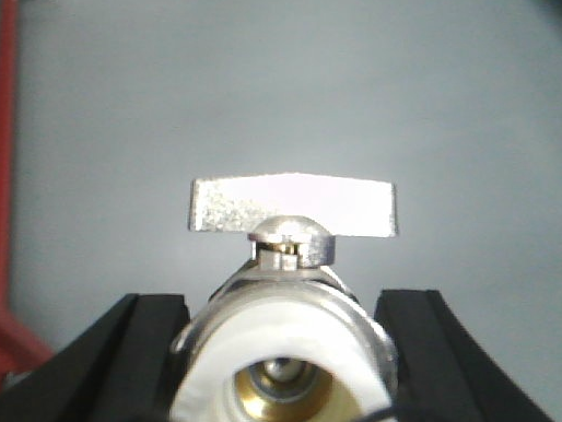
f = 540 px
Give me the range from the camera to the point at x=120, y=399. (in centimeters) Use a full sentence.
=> The z-distance from the camera to the point at x=120, y=399 is 10.3 cm.
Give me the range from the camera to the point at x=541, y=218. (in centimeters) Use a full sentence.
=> The z-distance from the camera to the point at x=541, y=218 is 133.5 cm.
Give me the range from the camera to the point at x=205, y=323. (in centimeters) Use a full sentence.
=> The z-distance from the camera to the point at x=205, y=323 is 11.7 cm.
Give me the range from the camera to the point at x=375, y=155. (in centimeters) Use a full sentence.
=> The z-distance from the camera to the point at x=375, y=155 is 142.2 cm.
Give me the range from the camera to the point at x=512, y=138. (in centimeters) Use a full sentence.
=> The z-distance from the camera to the point at x=512, y=138 is 147.2 cm.
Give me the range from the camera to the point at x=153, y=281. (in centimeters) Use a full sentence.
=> The z-distance from the camera to the point at x=153, y=281 is 121.1 cm.
